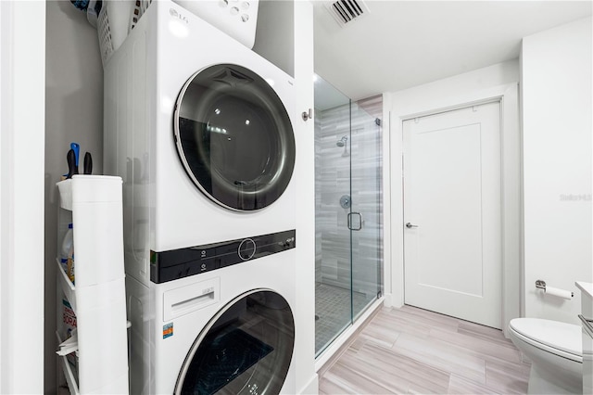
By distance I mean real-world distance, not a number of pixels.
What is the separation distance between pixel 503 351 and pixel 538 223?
3.43 ft

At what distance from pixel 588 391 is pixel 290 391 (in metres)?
1.25

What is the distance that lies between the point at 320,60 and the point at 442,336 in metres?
2.65

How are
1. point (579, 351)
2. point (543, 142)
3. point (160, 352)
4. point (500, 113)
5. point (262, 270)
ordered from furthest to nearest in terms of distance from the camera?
point (500, 113), point (543, 142), point (579, 351), point (262, 270), point (160, 352)

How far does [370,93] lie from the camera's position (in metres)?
2.83

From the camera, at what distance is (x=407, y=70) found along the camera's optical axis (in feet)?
7.63

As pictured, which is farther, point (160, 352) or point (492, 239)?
point (492, 239)

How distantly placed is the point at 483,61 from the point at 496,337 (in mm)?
2407

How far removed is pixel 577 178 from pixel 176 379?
2.57 meters

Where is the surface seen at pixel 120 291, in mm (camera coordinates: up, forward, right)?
(-279, 732, -520)

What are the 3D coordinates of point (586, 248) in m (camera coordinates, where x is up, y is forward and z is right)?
(-0.35, 1.68, 1.97)

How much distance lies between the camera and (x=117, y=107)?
104 centimetres

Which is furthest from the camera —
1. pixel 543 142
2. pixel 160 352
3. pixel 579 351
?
pixel 543 142

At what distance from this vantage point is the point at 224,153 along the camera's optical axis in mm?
872

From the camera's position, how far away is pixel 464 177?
8.01 ft

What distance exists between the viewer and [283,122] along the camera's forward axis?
113 cm

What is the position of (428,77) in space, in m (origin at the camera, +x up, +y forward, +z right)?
(1.19, 2.45, 1.31)

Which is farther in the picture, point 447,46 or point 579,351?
point 447,46

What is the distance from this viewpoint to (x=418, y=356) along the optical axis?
1888 mm

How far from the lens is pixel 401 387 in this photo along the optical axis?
62.5 inches

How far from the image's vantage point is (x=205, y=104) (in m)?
0.83

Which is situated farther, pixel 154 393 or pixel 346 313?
pixel 346 313

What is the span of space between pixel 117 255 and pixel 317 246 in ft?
4.43
